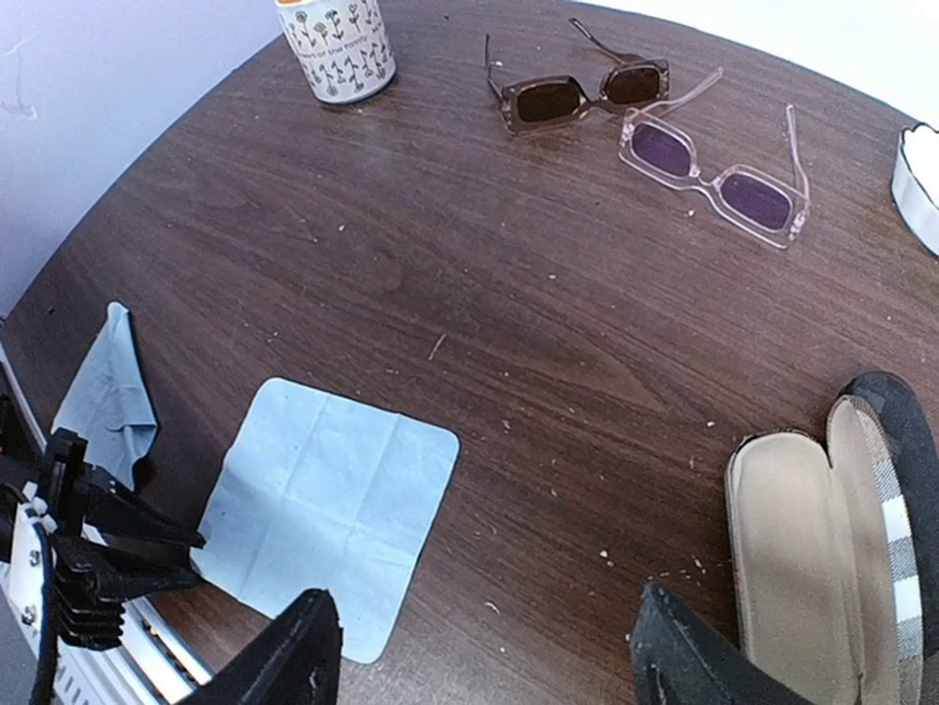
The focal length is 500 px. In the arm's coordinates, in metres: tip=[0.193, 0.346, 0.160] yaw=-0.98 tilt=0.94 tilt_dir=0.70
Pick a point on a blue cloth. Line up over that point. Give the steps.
Blue cloth: at (327, 495)
Where the gripper would land: (531, 609)
Error right in the picture ~ -0.109 m
Error up in the picture ~ 0.061 m
Picture right, in the arm's axes = (cos(yaw), sin(yaw)) = (cos(-0.98), sin(-0.98)) = (0.557, -0.830)
Picture up, in the arm's axes = (-sin(yaw), cos(yaw)) = (0.830, 0.557)
Move = error right * picture right + error up * picture up = -0.109 * (0.557, -0.830) + 0.061 * (0.830, 0.557) = (-0.010, 0.124) m
Goal = tip + move = (0.193, 0.346) + (-0.010, 0.124) = (0.183, 0.470) m
Length of the move = sqrt((-0.010)**2 + 0.124**2) = 0.124 m
Lined up before the move (within 0.02 m)? 0.124 >= 0.02, so no
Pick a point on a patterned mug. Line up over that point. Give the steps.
Patterned mug: at (338, 37)
Where the gripper would land: (531, 609)
Error right in the picture ~ -0.128 m
Error up in the picture ~ 0.419 m
Picture right, in the arm's axes = (cos(yaw), sin(yaw)) = (cos(-0.98), sin(-0.98)) = (0.557, -0.830)
Picture up, in the arm's axes = (-sin(yaw), cos(yaw)) = (0.830, 0.557)
Move = error right * picture right + error up * picture up = -0.128 * (0.557, -0.830) + 0.419 * (0.830, 0.557) = (0.276, 0.340) m
Goal = tip + move = (0.193, 0.346) + (0.276, 0.340) = (0.469, 0.686) m
Length of the move = sqrt(0.276**2 + 0.340**2) = 0.438 m
Lined up before the move (within 0.02 m)? 0.438 >= 0.02, so no
